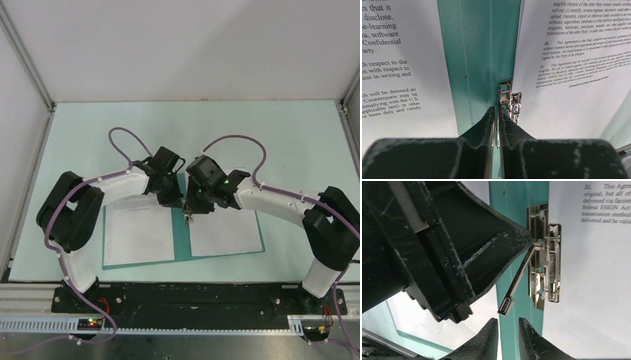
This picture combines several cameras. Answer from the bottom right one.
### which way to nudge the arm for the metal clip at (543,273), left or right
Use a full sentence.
The side of the gripper that the metal clip at (543,273) is on is the right.

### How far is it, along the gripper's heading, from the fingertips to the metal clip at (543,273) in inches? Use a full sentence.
Along the tool axis, the metal clip at (543,273) sits beyond the tool tip by 2.2 inches.

